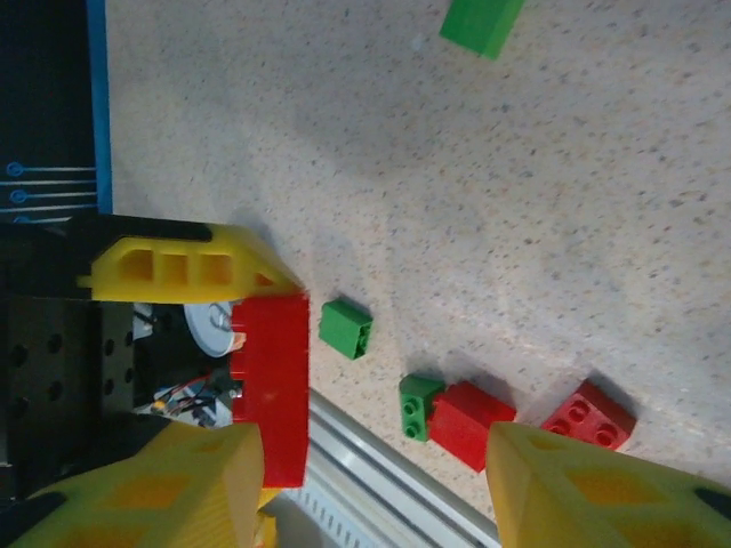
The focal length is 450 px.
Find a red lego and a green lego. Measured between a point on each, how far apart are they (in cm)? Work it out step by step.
Red lego: pixel (460, 421), depth ≈ 26.4 cm
Green lego: pixel (478, 25), depth ≈ 23.0 cm
Gap in the image plane ≈ 21.6 cm
Depth gap = 26.4 - 23.0 = 3.4 cm
Distance = √(gap in the image plane² + depth gap²) = √(21.6² + 3.4²) = 21.9 cm
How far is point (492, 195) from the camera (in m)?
0.258
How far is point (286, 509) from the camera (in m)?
0.466
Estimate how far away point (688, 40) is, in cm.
18.9
